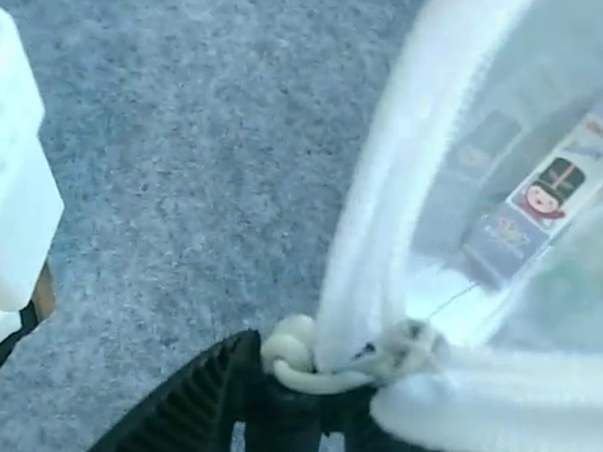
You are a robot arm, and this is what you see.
depth of the spot at pixel (373, 89)
Measure in cm. 28.3
Depth estimate for the spot at pixel (10, 442), please. Measure in cm. 18.0
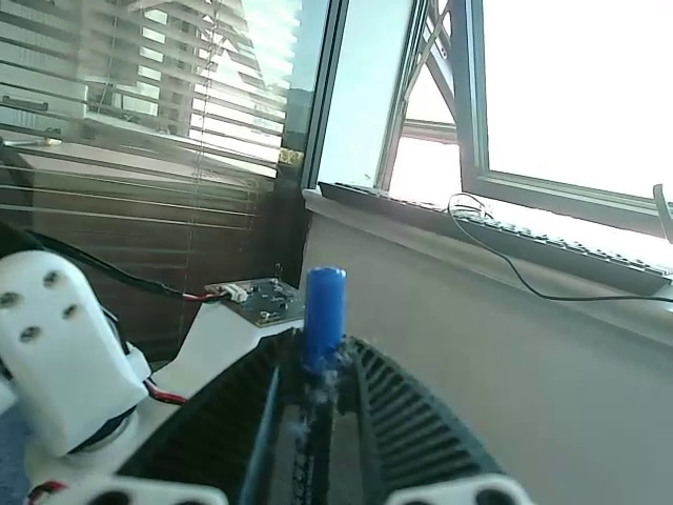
depth of the spot at pixel (476, 167)
Measure in cm. 78.7
Depth estimate for the spot at pixel (605, 116), please. Measure in cm. 64.8
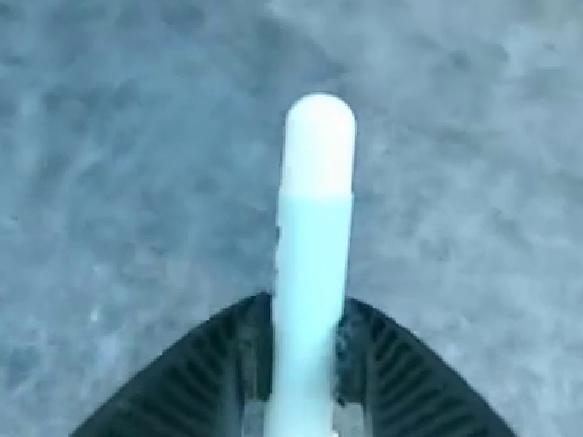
depth of the spot at pixel (55, 308)
Measure in cm. 15.3
Depth estimate for the spot at pixel (232, 88), please. Measure in cm. 14.0
